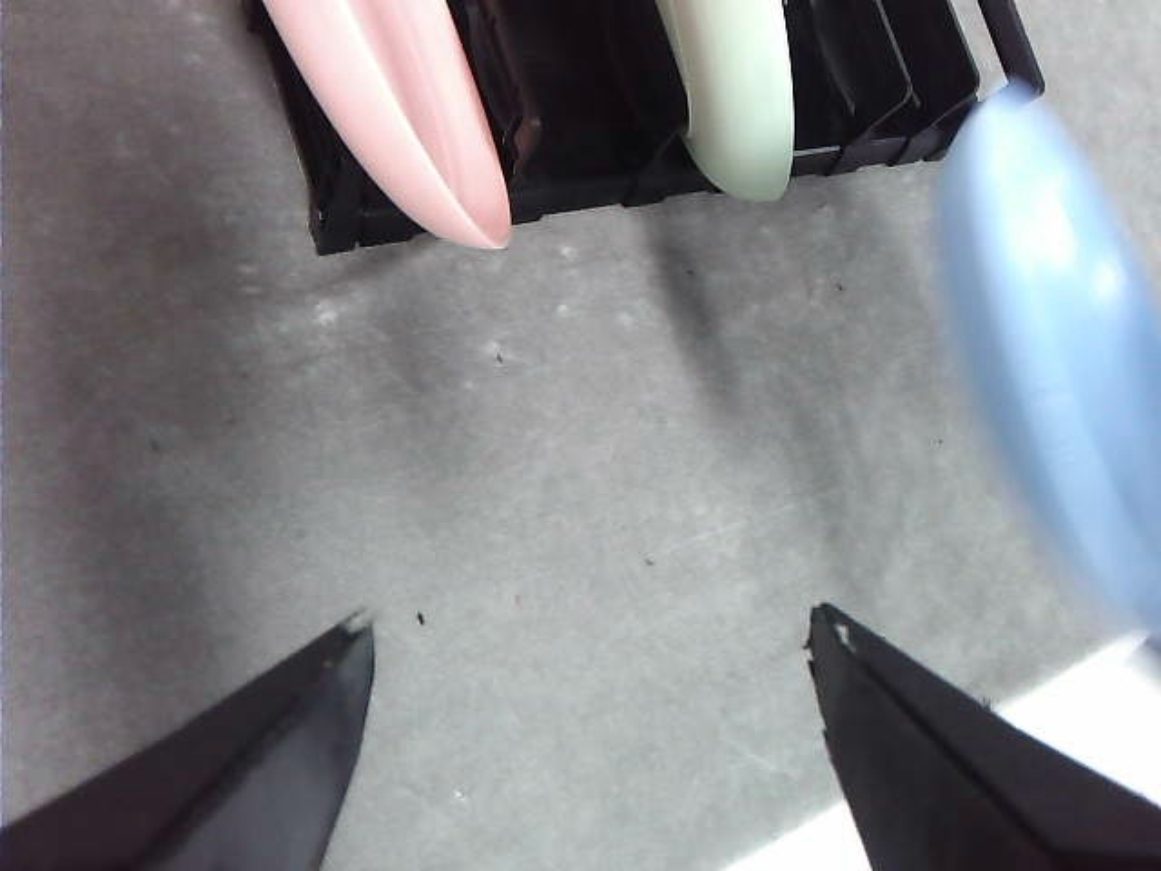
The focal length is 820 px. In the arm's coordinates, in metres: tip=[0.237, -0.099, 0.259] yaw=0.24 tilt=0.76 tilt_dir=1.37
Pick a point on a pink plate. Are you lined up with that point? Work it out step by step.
Pink plate: at (385, 68)
Where the gripper would land if lowered straight down: (381, 681)
Gap right in the image ~ -0.031 m
Gap up in the image ~ 0.160 m
Image right, in the arm's axes = (cos(yaw), sin(yaw)) = (cos(0.24), sin(0.24)) = (0.971, 0.238)
Image up, in the arm's axes = (-sin(yaw), cos(yaw)) = (-0.238, 0.971)
Move = gap right * image right + gap up * image up = -0.031 * (0.971, 0.238) + 0.160 * (-0.238, 0.971) = (-0.068, 0.148) m
Goal = tip + move = (0.237, -0.099) + (-0.068, 0.148) = (0.169, 0.049) m
Length of the move = sqrt((-0.068)**2 + 0.148**2) = 0.163 m
Lined up (within 0.02 m)? 0.163 >= 0.02, so no
